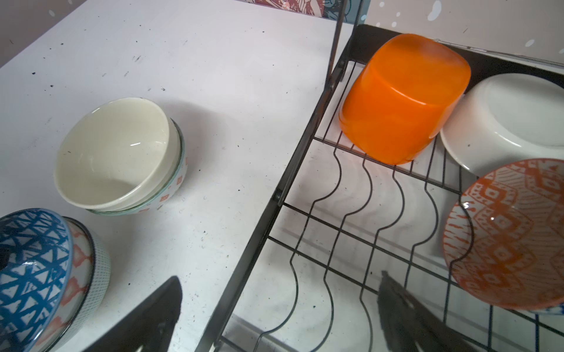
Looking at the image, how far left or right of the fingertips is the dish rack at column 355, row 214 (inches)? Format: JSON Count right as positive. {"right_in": 3.5}
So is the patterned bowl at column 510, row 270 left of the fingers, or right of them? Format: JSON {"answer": "right"}
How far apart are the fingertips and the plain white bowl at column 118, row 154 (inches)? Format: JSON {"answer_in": 10.0}
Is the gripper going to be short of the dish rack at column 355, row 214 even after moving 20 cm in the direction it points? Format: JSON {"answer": false}
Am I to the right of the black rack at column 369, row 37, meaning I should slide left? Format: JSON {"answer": false}
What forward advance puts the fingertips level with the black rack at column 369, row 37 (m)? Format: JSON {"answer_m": 0.275}
